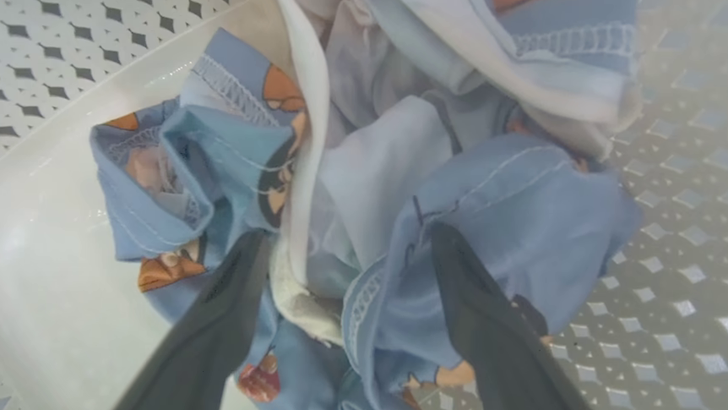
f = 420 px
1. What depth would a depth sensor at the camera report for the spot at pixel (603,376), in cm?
approximately 14.1 centimeters
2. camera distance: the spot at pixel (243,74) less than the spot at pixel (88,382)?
yes
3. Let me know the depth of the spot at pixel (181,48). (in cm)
approximately 16.0 centimeters
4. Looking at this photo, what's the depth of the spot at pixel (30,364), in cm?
approximately 18.5 centimeters
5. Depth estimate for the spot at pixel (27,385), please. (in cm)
approximately 18.6 centimeters
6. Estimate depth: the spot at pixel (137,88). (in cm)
approximately 16.2 centimeters
